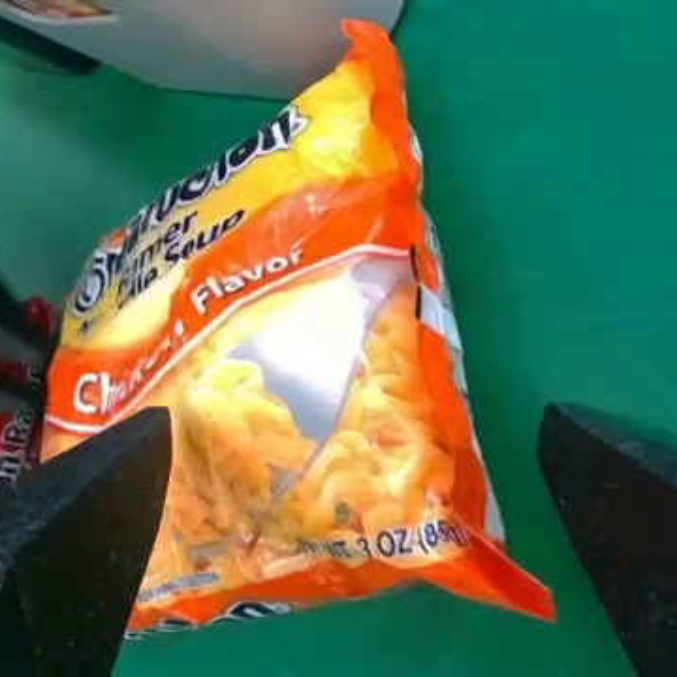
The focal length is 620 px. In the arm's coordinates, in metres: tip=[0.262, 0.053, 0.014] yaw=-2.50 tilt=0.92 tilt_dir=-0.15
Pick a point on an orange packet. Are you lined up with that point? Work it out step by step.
Orange packet: at (283, 358)
Spot straight below the gripper: (373, 441)
Offset right in the picture ≈ -0.008 m
Offset up in the picture ≈ 0.013 m
Picture right, in the arm's axes = (cos(yaw), sin(yaw)) = (cos(-2.50), sin(-2.50)) = (-0.801, -0.598)
Picture up, in the arm's axes = (-sin(yaw), cos(yaw)) = (0.598, -0.801)
Move = offset right × picture right + offset up × picture up = -0.008 × (-0.801, -0.598) + 0.013 × (0.598, -0.801) = (0.014, -0.006) m
Goal = tip + move = (0.262, 0.053) + (0.014, -0.006) = (0.276, 0.047) m
Length of the move = √(0.014² + (-0.006)²) = 0.015 m
Lined up (within 0.02 m)? 0.015 < 0.02, so yes
